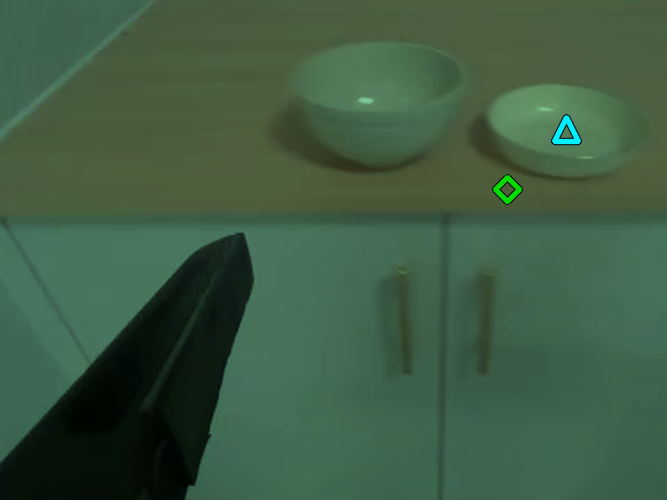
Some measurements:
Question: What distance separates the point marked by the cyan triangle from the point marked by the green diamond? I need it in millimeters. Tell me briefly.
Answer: Straight line: 125 mm.

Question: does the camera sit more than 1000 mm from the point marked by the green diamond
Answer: No.

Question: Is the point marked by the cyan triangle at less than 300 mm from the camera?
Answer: No.

